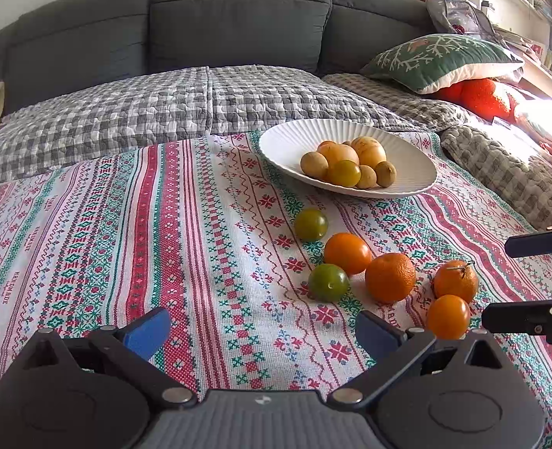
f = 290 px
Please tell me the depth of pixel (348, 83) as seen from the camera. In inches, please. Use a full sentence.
In this image, the depth of pixel (348, 83) is roughly 30.1 in.
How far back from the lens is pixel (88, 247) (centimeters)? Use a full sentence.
The camera sees pixel (88, 247) at a depth of 22.1 cm.
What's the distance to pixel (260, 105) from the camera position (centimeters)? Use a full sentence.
Pixel (260, 105) sits 43.6 cm from the camera.
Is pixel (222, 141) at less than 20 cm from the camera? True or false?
False
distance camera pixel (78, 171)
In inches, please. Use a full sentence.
Seen from the camera, pixel (78, 171) lies at a depth of 12.9 in.
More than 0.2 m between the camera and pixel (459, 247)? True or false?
True
